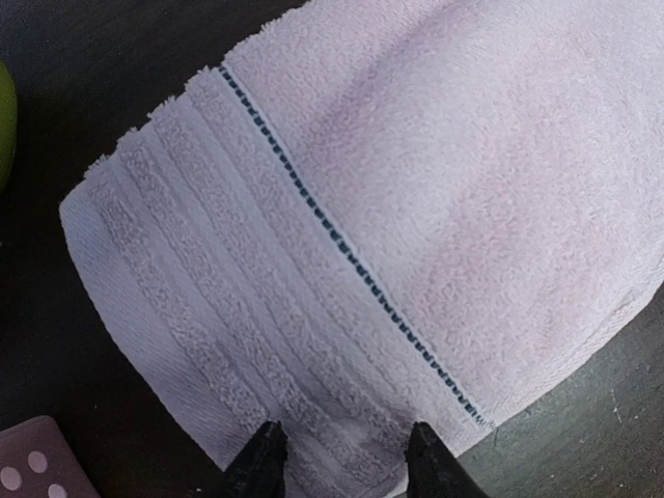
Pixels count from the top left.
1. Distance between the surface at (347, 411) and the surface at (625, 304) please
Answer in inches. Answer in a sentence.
The straight-line distance between the surface at (347, 411) and the surface at (625, 304) is 4.1 inches.
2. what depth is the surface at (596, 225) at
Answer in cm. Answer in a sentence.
In this image, the depth of the surface at (596, 225) is roughly 9.7 centimeters.
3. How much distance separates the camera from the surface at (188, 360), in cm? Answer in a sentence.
Along the camera's viewing axis, the surface at (188, 360) is 10.4 centimeters out.
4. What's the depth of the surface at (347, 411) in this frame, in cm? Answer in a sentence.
Along the camera's viewing axis, the surface at (347, 411) is 10.1 centimeters out.
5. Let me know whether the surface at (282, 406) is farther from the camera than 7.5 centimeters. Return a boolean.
True
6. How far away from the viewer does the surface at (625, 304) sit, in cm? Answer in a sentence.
The estimated depth of the surface at (625, 304) from the camera is 9.6 centimeters.
